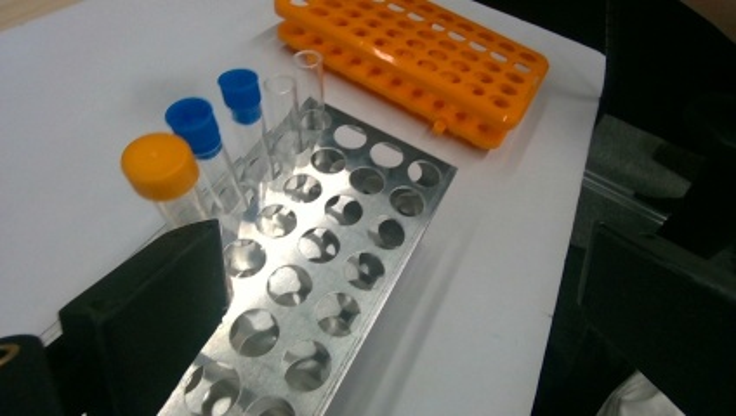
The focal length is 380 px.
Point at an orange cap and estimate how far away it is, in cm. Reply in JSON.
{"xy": [157, 160], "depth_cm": 11.8}
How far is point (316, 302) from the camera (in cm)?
15.6
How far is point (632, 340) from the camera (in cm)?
7.4
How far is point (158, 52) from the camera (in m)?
0.341
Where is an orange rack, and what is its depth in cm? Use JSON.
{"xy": [459, 73], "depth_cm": 31.8}
